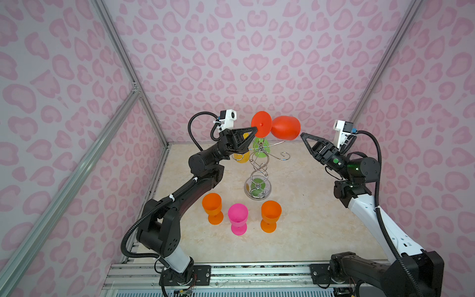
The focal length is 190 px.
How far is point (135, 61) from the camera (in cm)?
86.1
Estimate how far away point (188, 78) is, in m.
0.937
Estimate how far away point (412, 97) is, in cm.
76.4
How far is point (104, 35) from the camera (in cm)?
74.3
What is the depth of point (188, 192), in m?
0.522
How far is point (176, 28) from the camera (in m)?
0.776
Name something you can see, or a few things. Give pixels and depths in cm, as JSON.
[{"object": "pink wine glass", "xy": [238, 212], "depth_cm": 77.4}]
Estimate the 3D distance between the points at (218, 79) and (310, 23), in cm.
47.4
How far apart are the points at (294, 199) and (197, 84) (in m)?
0.783
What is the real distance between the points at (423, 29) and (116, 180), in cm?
139.0
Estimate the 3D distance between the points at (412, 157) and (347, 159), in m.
0.421
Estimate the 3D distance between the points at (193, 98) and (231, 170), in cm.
45.6
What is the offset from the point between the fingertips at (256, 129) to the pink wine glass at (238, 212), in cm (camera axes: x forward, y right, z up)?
23.2, -6.0, -31.1
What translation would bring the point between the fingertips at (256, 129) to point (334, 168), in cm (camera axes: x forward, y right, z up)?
4.2, 24.8, -11.6
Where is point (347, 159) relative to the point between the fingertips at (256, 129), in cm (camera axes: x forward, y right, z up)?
3.2, 28.3, -8.8
